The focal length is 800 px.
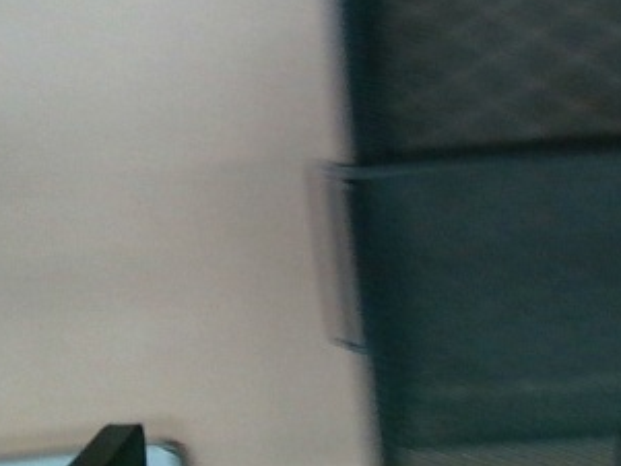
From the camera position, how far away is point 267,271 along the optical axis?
0.52 metres

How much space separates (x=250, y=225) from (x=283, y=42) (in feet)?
0.39

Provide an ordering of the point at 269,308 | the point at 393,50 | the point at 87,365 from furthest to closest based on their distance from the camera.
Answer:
the point at 87,365 → the point at 269,308 → the point at 393,50

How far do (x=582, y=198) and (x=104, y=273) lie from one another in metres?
0.31

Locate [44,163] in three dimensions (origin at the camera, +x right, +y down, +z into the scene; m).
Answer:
(-0.163, -0.045, 0.527)

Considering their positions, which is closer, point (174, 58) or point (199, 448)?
point (174, 58)

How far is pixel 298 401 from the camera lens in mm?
548

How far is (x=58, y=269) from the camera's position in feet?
1.80

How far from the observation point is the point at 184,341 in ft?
1.80

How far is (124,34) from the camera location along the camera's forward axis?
0.49 meters

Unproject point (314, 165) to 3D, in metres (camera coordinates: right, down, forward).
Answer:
(0.003, -0.042, 0.494)

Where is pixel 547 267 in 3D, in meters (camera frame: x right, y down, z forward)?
(0.147, 0.022, 0.484)

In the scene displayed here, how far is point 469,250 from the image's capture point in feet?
1.61

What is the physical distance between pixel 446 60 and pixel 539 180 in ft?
0.30

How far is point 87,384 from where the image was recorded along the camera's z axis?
22.55 inches

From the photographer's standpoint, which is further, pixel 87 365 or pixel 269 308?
pixel 87 365

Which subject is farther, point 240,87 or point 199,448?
point 199,448

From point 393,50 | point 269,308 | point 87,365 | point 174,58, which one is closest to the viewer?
point 393,50

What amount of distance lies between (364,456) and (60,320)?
0.22 meters

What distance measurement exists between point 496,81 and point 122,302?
27.9 centimetres

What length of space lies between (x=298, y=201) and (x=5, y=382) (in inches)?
9.49

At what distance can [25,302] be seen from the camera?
0.56 metres

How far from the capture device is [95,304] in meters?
0.55
